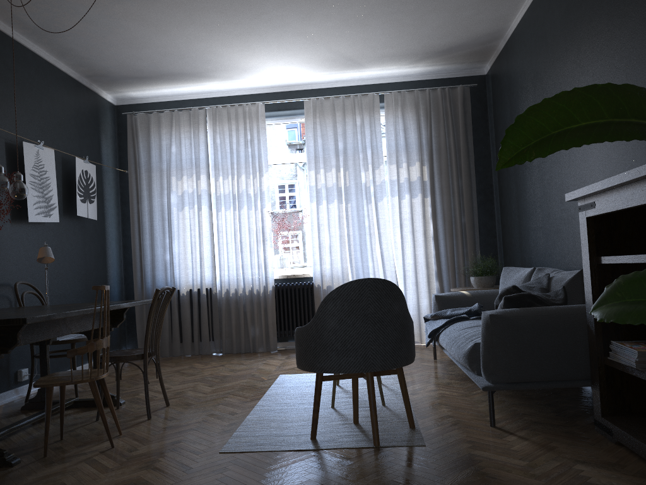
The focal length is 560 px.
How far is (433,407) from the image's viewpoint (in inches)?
133

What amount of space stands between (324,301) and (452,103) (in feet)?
13.6

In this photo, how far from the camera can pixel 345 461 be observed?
2.51 metres

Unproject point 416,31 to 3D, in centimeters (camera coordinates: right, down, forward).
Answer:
(86, -202, 515)

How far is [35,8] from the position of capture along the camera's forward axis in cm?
430

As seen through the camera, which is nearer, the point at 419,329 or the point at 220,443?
the point at 220,443

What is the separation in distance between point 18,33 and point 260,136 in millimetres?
2480

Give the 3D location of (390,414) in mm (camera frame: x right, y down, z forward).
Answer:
(389, 943, 3238)

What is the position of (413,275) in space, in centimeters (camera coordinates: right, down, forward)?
(99, 26, 610)

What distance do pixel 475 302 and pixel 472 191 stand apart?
1666mm

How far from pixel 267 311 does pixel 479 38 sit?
3522 mm

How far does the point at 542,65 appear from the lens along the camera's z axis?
14.5 ft

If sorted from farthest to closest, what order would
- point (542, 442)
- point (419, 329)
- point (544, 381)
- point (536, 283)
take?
point (419, 329)
point (536, 283)
point (544, 381)
point (542, 442)

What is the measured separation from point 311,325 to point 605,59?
2355mm

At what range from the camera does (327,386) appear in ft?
13.5

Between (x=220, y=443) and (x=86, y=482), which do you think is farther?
(x=220, y=443)

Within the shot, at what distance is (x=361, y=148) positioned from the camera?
6.18 meters

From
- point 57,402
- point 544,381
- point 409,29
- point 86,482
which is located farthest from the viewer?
point 409,29

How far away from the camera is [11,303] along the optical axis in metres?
4.43

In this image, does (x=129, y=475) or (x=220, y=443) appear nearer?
(x=129, y=475)

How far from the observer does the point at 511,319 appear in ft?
9.29

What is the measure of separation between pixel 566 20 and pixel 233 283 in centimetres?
406

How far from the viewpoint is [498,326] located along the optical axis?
9.28ft
